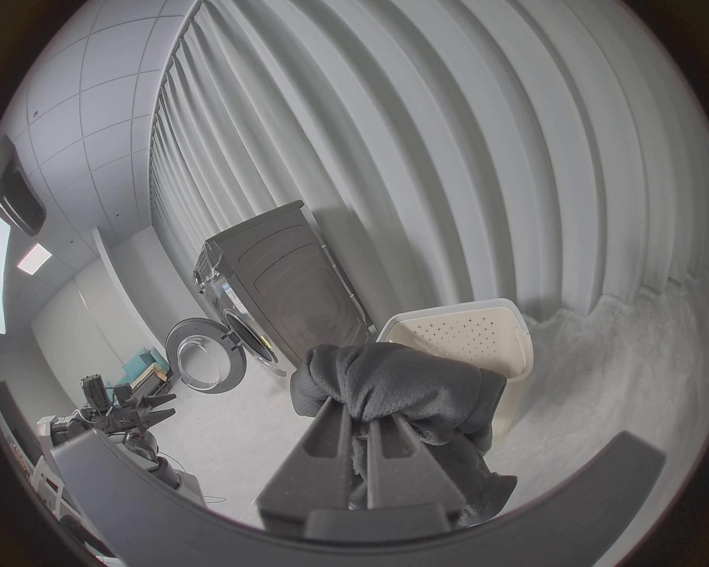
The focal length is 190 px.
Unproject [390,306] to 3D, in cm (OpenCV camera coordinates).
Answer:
(19.1, 13.0, 103.0)

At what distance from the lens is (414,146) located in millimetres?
544

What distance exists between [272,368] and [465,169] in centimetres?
112.2

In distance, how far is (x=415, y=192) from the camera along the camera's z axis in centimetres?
59.4

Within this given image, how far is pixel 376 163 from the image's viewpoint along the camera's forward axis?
68.4cm

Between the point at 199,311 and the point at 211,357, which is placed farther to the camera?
the point at 199,311

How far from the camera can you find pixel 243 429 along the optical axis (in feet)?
2.81

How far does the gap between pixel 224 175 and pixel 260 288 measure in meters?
1.02

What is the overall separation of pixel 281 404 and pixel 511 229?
138.6 centimetres

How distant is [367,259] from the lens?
932mm

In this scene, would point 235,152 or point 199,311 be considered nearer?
point 235,152

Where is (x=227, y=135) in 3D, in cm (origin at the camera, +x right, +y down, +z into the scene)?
(-75.3, -87.5, 82.2)

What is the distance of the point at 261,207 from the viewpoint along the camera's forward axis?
3.289 feet

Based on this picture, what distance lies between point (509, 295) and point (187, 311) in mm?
5046

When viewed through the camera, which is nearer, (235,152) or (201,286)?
(201,286)

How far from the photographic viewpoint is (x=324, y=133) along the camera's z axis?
606 millimetres

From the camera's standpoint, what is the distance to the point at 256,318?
1.699ft

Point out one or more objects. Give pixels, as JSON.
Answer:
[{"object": "lit rectangular light", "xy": [32, 258]}, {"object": "plain white wall", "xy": [140, 274]}]
